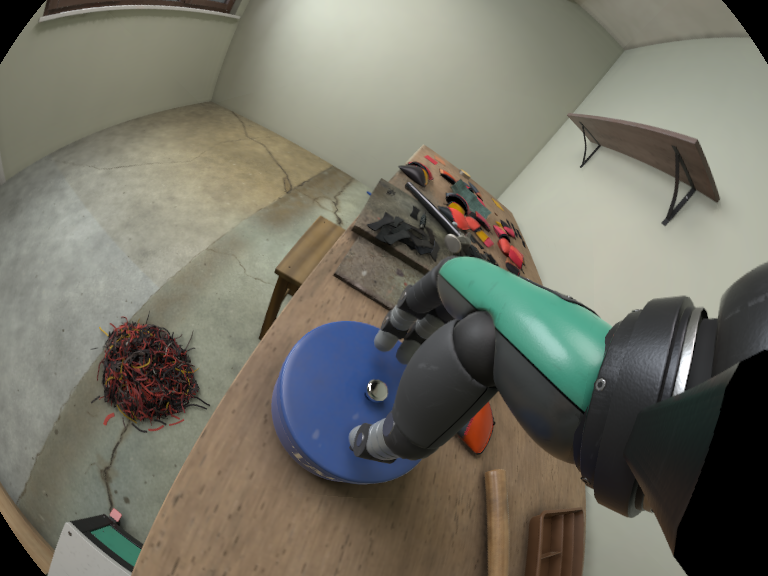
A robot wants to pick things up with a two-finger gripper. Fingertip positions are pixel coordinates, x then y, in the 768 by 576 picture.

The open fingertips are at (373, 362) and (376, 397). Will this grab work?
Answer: No

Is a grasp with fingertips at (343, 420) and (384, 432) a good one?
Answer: No

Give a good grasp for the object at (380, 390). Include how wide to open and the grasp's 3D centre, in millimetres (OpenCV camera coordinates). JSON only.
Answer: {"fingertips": [[357, 374], [384, 413]], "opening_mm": 42, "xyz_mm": [-11, 93, 222]}

